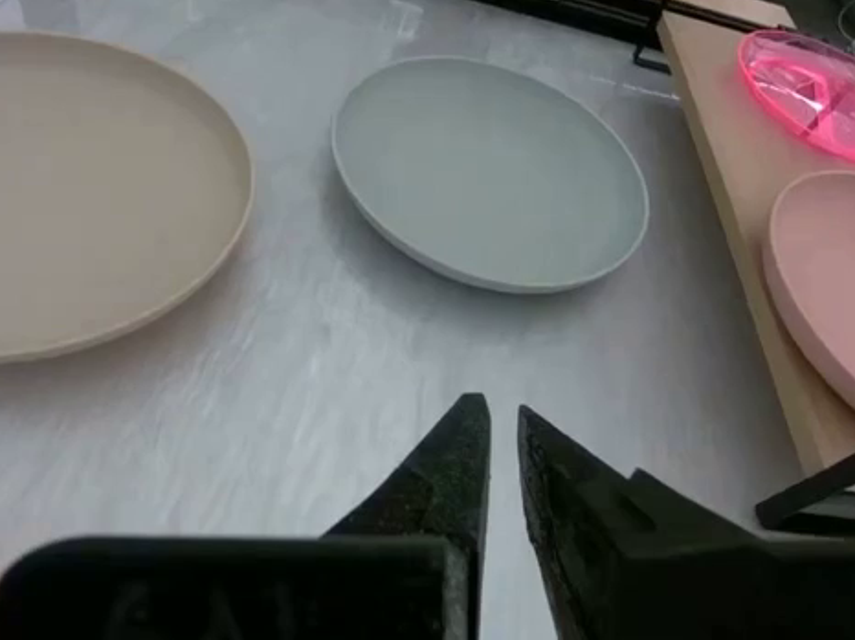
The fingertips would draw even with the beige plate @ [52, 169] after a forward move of 0.200 metres.
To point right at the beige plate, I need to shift 0.198 metres left and 0.020 metres up.
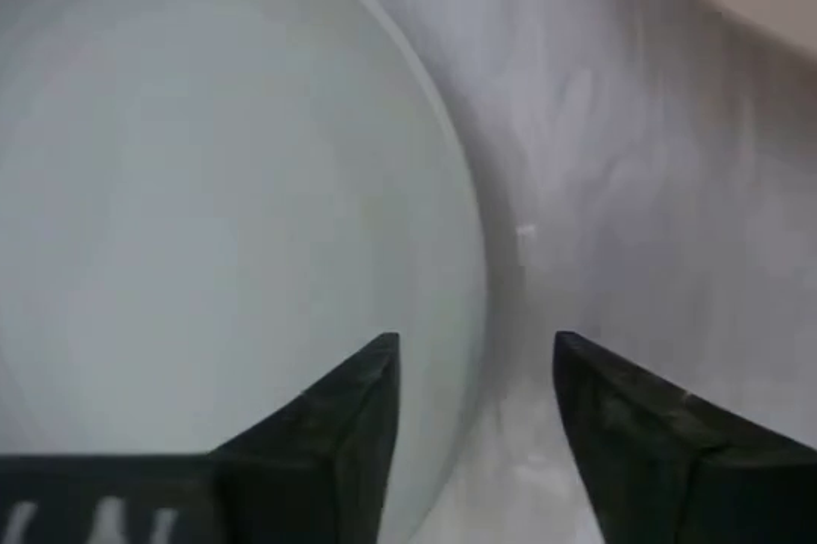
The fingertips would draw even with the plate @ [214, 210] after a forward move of 0.053 metres.
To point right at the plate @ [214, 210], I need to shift 0.079 metres left and 0.023 metres up.
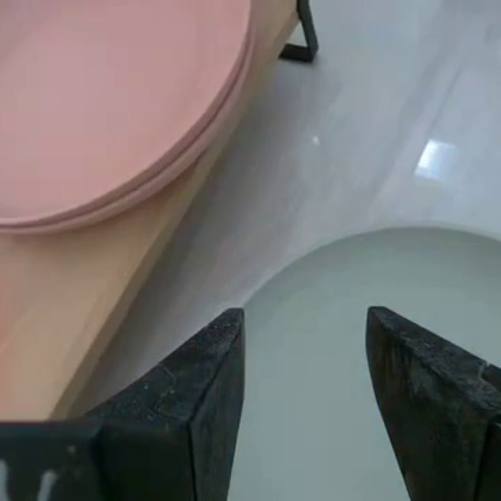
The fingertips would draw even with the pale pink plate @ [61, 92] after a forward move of 0.186 metres.
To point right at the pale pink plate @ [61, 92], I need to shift 0.132 metres left and 0.056 metres up.
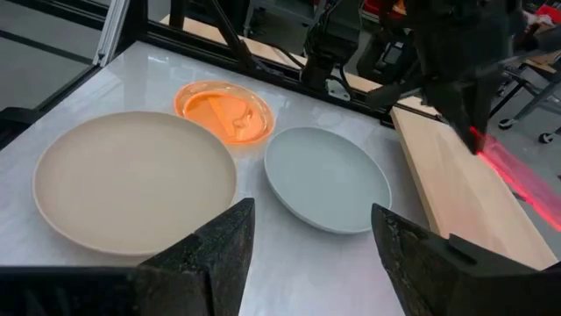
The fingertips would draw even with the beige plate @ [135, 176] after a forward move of 0.196 metres.
